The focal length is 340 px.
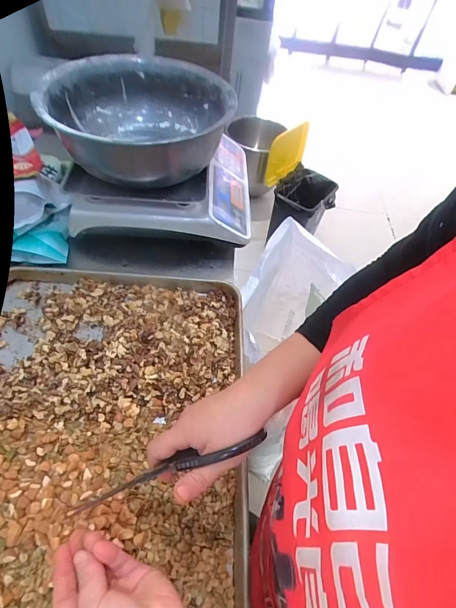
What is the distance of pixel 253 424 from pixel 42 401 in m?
0.31

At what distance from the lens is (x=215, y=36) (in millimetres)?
1208

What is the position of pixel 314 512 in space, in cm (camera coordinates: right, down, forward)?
(5.1, 12.3, 20.2)

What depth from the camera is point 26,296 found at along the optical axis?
556mm

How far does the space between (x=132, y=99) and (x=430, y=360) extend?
0.71 metres

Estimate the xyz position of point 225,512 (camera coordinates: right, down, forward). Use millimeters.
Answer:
(-3, 249, 410)

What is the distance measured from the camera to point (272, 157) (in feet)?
4.75

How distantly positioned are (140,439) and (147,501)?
0.07 meters

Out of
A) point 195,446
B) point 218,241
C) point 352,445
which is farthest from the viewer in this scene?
point 218,241

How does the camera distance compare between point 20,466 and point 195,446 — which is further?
point 20,466

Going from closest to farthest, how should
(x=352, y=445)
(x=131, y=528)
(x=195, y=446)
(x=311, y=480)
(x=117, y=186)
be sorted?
(x=352, y=445) → (x=311, y=480) → (x=195, y=446) → (x=131, y=528) → (x=117, y=186)

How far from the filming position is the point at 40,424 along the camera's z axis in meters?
0.45

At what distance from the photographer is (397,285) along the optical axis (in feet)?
0.72

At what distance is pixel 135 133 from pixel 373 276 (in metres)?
0.56

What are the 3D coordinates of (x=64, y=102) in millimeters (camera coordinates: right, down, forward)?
(-279, -343, 586)

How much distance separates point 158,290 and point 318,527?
17.62 inches

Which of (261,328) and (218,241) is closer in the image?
(218,241)

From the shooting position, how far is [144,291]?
1.901ft

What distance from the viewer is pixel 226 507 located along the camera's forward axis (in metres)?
0.41

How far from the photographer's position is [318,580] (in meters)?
0.18

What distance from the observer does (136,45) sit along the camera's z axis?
3.878ft

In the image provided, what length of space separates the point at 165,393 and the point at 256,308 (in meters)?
0.62

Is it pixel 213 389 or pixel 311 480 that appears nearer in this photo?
pixel 311 480
